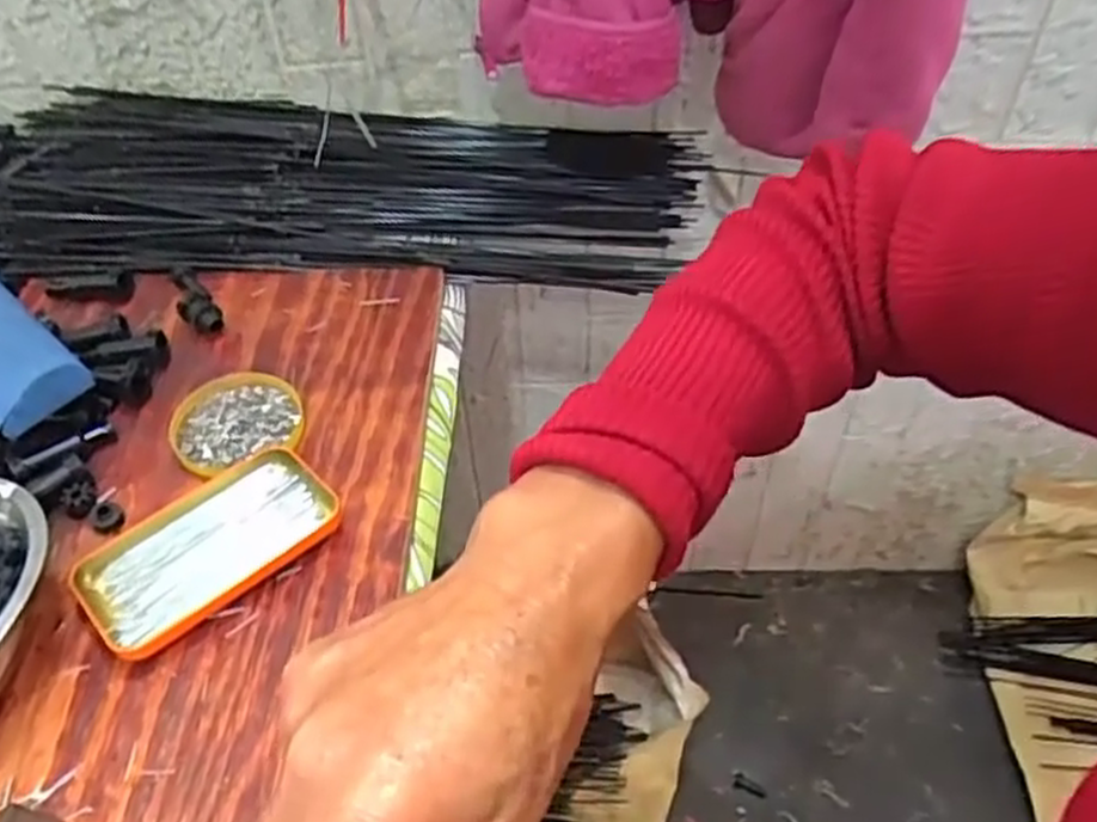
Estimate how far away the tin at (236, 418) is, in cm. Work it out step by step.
Edge pixels: (170, 445), (301, 398)
Real span ≈ 9.0 cm
Apparent span = √((301 − 170)² + (445 − 398)²) = 139 px
Focal length ≈ 940 px
Depth = focal length × real span ÷ apparent span = 940 × 9.0 ÷ 139 = 60.9 cm
